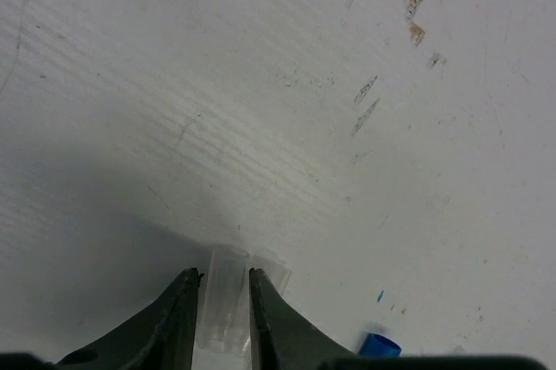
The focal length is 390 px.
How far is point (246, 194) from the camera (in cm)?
15.0
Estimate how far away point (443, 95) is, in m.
0.17
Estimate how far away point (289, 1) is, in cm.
13.9
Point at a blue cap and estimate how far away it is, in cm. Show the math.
Pixel: (379, 343)
Endpoints: (362, 344), (398, 344)
Size in the image = 398 - 362 = 36 px
Actual size ≈ 1.7 cm
Distance = focal length × actual size / size in the image = 390 × 1.7 / 36 = 18.4 cm
